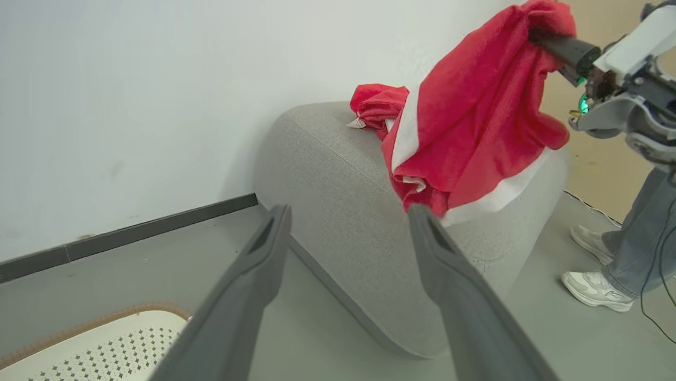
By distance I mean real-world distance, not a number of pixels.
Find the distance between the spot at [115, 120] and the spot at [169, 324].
I get 320 mm.
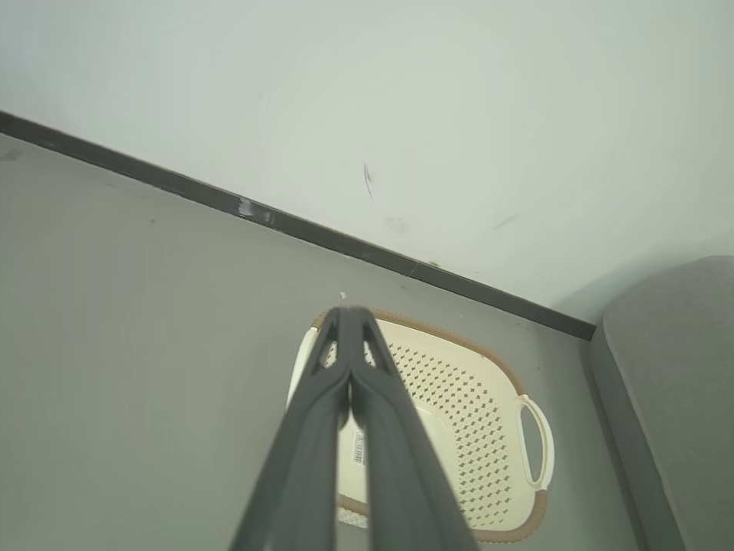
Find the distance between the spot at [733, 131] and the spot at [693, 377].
I get 335 mm.
